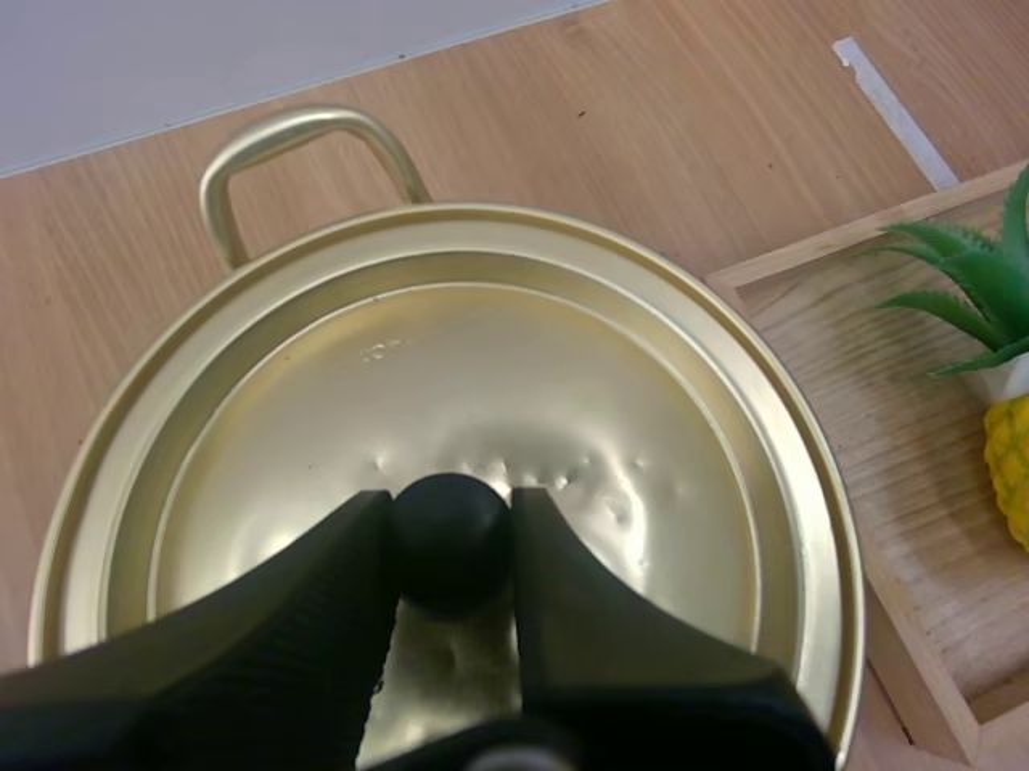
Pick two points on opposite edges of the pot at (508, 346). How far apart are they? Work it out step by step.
Physical size ≈ 16.2 cm
Edges: (128, 377), (835, 465)
Size in pixels = √((835 - 128)² + (465 - 377)²) = 712 px
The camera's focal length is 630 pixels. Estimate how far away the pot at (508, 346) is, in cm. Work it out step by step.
Distance = focal length · physical size / size in pixels = 630 · 16.2 / 712 = 14.3 cm
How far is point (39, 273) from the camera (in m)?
0.228
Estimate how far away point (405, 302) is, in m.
0.155
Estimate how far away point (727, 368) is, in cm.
14.8
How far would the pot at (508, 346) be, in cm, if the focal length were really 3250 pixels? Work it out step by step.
Distance = focal length · physical size / size in pixels = 3250 · 16.2 / 712 = 73.9 cm
